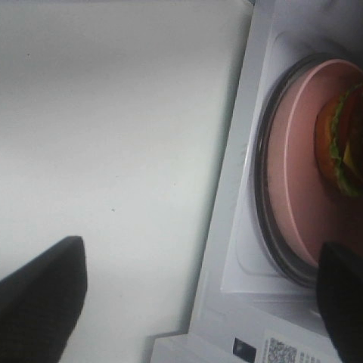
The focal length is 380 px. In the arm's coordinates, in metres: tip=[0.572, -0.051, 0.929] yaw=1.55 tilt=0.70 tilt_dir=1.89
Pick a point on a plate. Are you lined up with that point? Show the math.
Plate: at (297, 189)
Going straight down, the gripper lands at: (35, 180)
Error right in the picture ~ 0.230 m
Error up in the picture ~ -0.027 m
Picture right, in the arm's axes = (cos(yaw), sin(yaw)) = (cos(1.55), sin(1.55)) = (0.021, 1.000)
Picture up, in the arm's axes = (-sin(yaw), cos(yaw)) = (-1.000, 0.021)
Move = error right * picture right + error up * picture up = 0.230 * (0.021, 1.000) + (-0.027) * (-1.000, 0.021) = (0.032, 0.229) m
New position = tip + move = (0.572, -0.051) + (0.032, 0.229) = (0.604, 0.178) m
Length of the move = sqrt(0.032**2 + 0.229**2) = 0.231 m
Lined up (within 0.02 m)? 0.231 >= 0.02, so no
